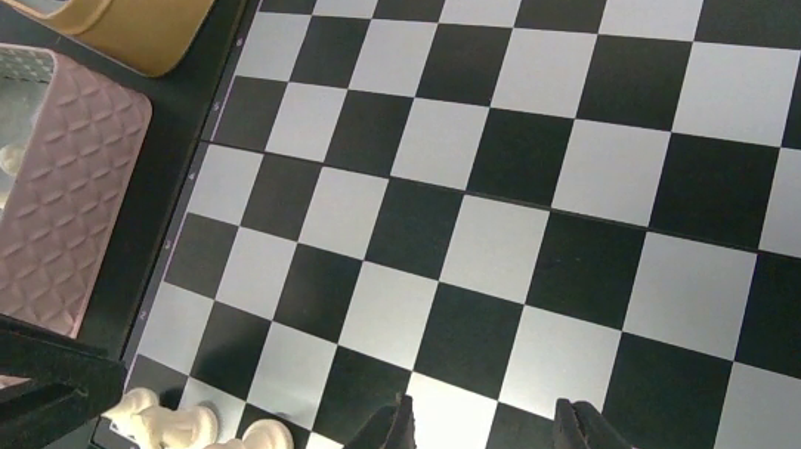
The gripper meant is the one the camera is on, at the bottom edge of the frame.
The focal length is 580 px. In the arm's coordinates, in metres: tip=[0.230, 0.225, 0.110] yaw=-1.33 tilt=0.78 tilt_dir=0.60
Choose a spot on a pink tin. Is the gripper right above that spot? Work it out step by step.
Pink tin: at (59, 216)
Spot straight below the gripper: (578, 414)
Offset right in the picture ≈ -0.240 m
Offset up in the picture ≈ 0.086 m
Picture right, in the arm's axes = (cos(yaw), sin(yaw)) = (cos(-1.33), sin(-1.33)) = (0.238, -0.971)
Picture up, in the arm's axes = (-sin(yaw), cos(yaw)) = (0.971, 0.238)
Move = offset right × picture right + offset up × picture up = -0.240 × (0.238, -0.971) + 0.086 × (0.971, 0.238) = (0.026, 0.254) m
New position = tip + move = (0.230, 0.225) + (0.026, 0.254) = (0.256, 0.479) m
Distance to move = √(0.026² + 0.254²) = 0.255 m
Lined up (within 0.02 m)? 0.255 ≥ 0.02, so no
